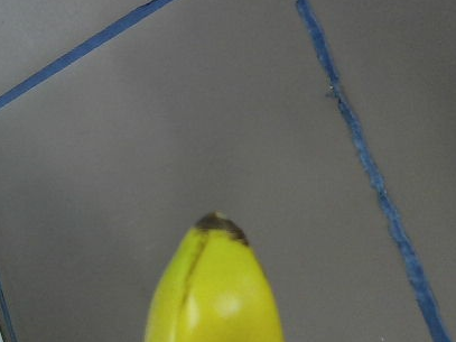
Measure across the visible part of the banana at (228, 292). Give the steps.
Physical size: about 3.0 cm
Opposite edges: (155, 292), (271, 292)
Apparent size = 271 - 155 = 116 px
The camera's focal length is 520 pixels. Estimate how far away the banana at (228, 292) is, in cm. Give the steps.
Distance from the camera = focal length * physical size / apparent size = 520 * 3.0 / 116 = 13.4 cm
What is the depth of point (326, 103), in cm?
31.6
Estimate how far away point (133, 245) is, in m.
0.420
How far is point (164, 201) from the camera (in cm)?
39.7
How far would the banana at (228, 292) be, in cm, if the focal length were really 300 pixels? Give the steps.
Distance from the camera = focal length * physical size / apparent size = 300 * 3.0 / 116 = 7.8 cm
